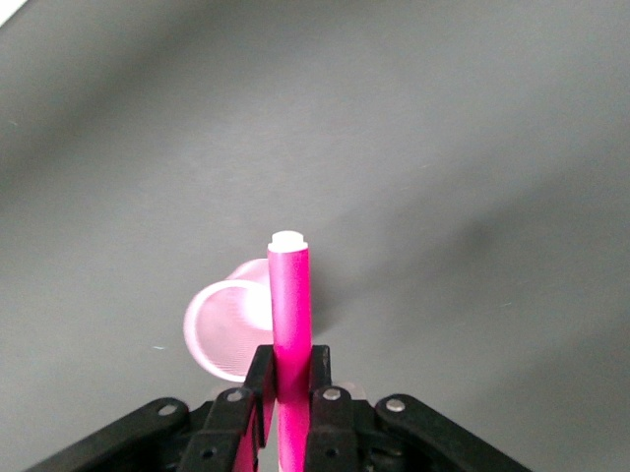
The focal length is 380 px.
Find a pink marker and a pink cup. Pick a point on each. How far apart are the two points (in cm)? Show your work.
Pink marker: at (289, 277), depth ≈ 14.4 cm
Pink cup: at (228, 324), depth ≈ 37.7 cm
Offset in the image plane ≈ 10.4 cm
Depth offset = 37.7 - 14.4 = 23.3 cm
Straight-line distance = √(offset in the image plane² + depth offset²) = √(10.4² + 23.3²) = 25.5 cm
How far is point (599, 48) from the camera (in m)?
0.330
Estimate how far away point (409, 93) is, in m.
0.352
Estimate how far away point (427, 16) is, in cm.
34.0
